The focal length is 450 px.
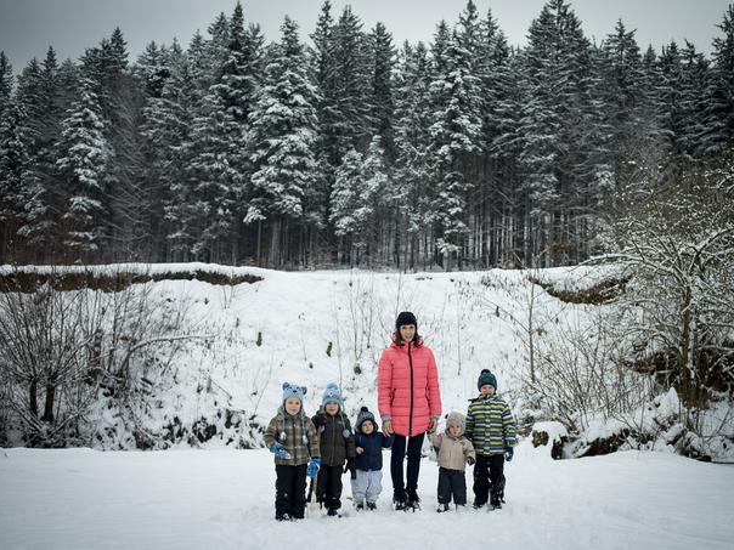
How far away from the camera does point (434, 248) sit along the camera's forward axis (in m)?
29.9

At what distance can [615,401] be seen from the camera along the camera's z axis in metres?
7.90

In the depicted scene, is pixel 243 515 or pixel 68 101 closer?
pixel 243 515

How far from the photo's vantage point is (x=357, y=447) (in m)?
4.75

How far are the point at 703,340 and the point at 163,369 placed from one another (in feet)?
38.0

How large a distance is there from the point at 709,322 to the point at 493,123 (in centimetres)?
2691

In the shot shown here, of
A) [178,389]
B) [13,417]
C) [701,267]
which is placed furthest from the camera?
[178,389]

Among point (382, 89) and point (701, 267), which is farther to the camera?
point (382, 89)

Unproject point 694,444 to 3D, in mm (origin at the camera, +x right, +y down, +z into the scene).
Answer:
(4996, 2596, 6858)

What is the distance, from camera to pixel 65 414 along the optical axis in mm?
8758

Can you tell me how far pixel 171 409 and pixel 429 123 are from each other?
2305 centimetres

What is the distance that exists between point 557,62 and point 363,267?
18073mm

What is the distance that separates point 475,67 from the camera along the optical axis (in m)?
28.8

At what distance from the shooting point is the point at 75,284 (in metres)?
10.3

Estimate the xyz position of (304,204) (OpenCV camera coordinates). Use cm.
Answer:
(-415, -467, 3002)

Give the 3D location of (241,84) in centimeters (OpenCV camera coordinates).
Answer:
(-804, -1220, 2899)

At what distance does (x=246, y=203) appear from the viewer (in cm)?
2786

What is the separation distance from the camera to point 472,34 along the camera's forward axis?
28.5m

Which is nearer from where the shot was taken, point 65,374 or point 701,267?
point 701,267

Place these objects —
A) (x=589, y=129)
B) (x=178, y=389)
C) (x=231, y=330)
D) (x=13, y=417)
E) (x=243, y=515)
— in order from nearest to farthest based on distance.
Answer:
(x=243, y=515)
(x=13, y=417)
(x=178, y=389)
(x=231, y=330)
(x=589, y=129)

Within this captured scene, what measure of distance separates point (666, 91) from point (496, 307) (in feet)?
89.1

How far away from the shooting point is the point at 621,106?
96.7ft

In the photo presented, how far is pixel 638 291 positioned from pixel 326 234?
2621cm
